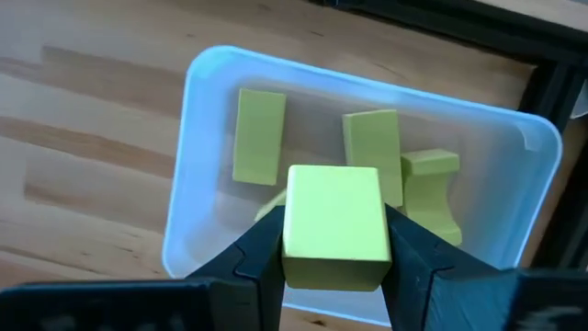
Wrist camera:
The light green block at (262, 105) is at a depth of 19.1 cm.
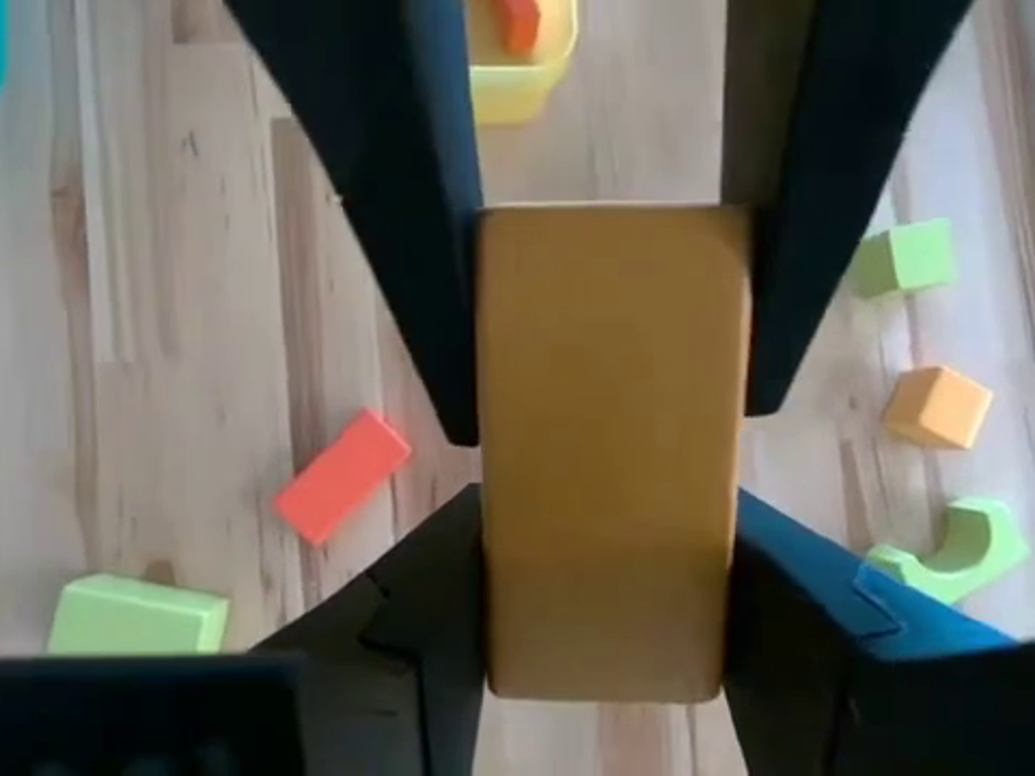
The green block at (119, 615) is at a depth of 29.1 cm.
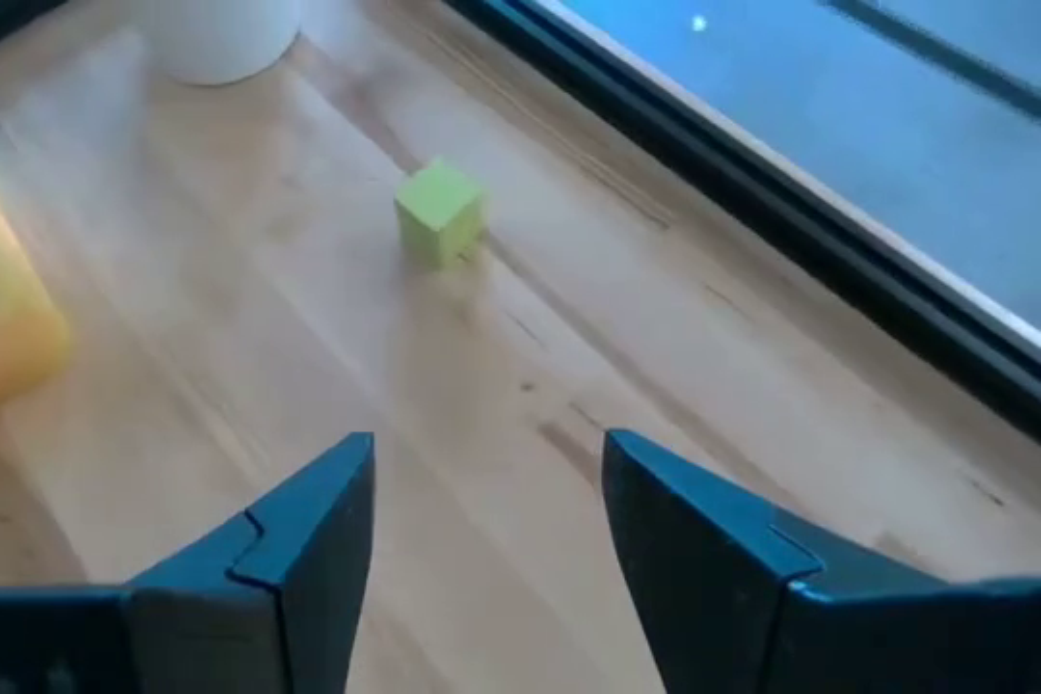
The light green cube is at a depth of 27.7 cm.
